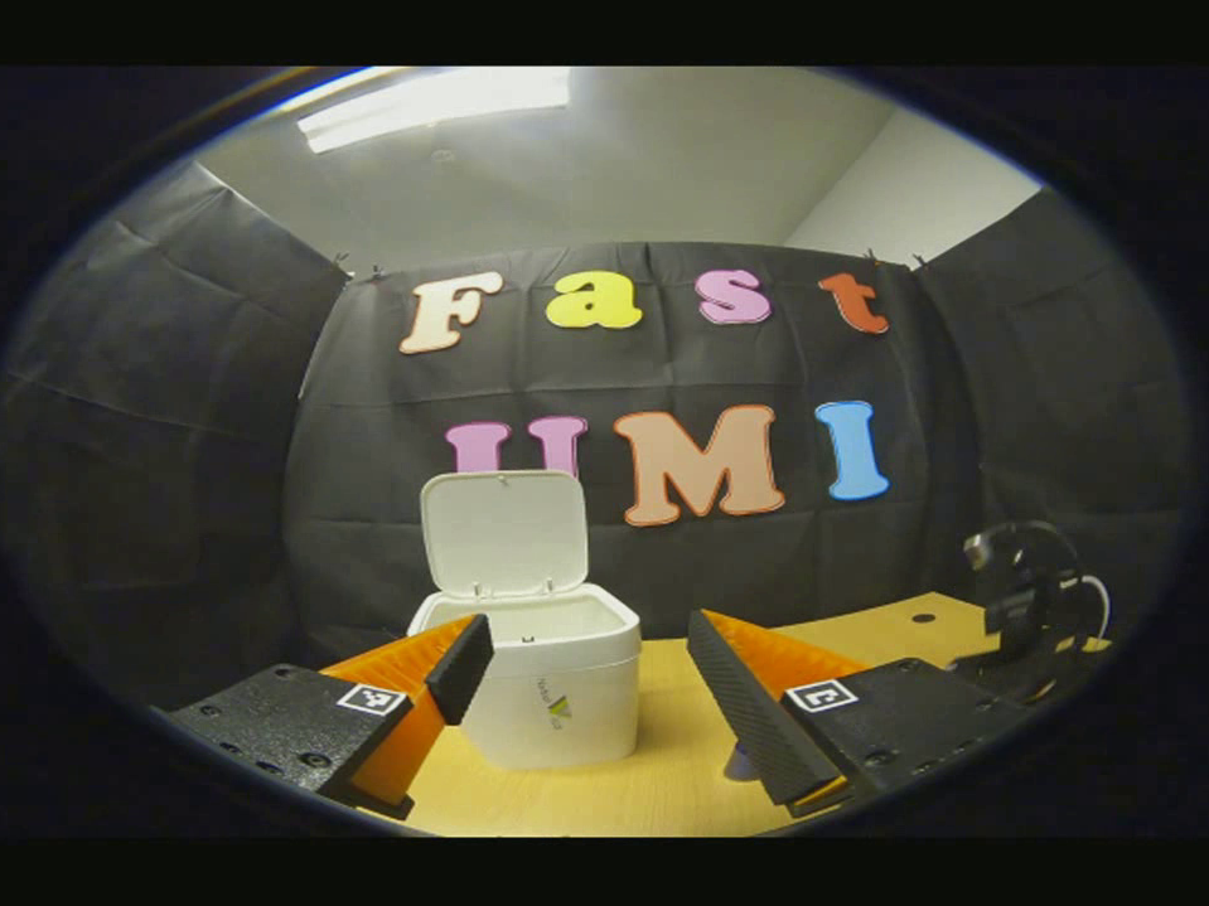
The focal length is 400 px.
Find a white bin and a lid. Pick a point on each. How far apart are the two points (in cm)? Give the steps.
White bin: pixel (550, 718), depth ≈ 31.6 cm
Lid: pixel (506, 517), depth ≈ 44.8 cm
Offset across the image ≈ 22.6 cm
Depth offset = 44.8 - 31.6 = 13.2 cm
Total distance = sqrt(offset across the image^2 + depth offset^2) = sqrt(22.6^2 + 13.2^2) = 26.2 cm
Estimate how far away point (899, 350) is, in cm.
71.6
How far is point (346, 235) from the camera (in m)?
1.737
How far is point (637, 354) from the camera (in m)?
0.867
